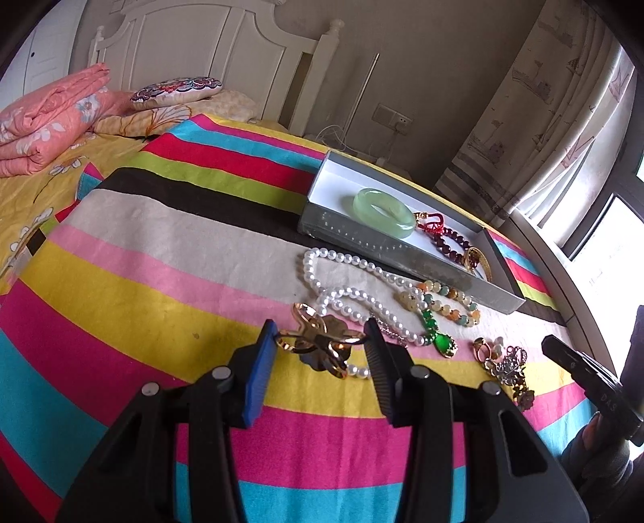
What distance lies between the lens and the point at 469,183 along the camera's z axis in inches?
29.63

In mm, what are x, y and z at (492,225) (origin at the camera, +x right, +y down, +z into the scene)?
(525, -120, 624)

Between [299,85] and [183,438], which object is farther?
[299,85]

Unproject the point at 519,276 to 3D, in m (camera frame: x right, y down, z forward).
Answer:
(0.381, 0.023, 0.364)

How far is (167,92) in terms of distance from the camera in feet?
1.82

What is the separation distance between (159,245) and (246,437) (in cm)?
14.0

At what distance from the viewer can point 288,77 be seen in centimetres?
81.8

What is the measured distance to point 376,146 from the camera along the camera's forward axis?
3.361 ft

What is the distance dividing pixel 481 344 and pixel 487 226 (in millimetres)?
418

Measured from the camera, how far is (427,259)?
212 millimetres

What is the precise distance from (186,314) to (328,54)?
41.86 inches

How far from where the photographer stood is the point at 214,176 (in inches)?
9.48

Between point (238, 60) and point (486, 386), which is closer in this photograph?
point (486, 386)

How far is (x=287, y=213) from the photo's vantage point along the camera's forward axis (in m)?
0.23

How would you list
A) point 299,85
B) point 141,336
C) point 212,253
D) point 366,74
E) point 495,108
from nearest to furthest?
point 141,336 → point 212,253 → point 495,108 → point 366,74 → point 299,85

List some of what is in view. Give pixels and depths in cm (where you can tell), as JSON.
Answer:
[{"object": "embroidered oval cushion", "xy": [175, 91], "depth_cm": 56.8}, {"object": "green pendant", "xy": [444, 344], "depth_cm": 17.5}, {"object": "patterned curtain", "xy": [535, 105]}]

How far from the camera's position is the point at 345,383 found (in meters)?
0.13

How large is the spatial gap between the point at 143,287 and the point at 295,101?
1.05 metres
